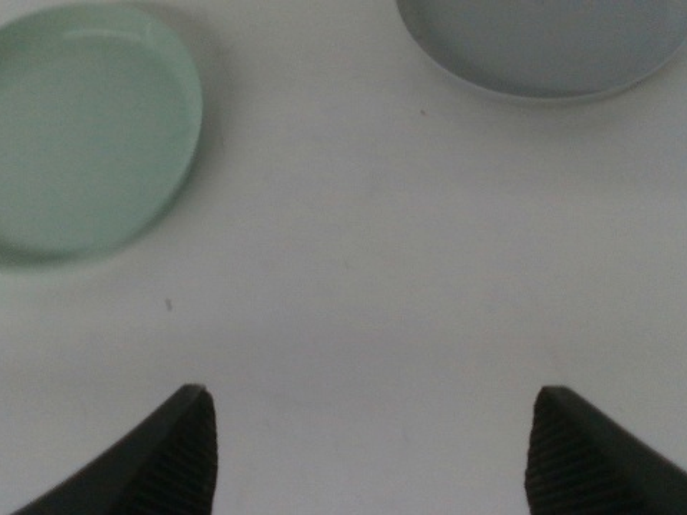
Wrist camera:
What depth would a depth sensor at the camera report for the green bowl located at [56, 132]?
A: 27 cm B: 42 cm
=> B
So how far away from us is point [576, 325] in this picture?
A: 33 cm B: 8 cm C: 17 cm
=> A
What's the range from the camera to point [355, 325]?
A: 35 cm B: 68 cm
=> A
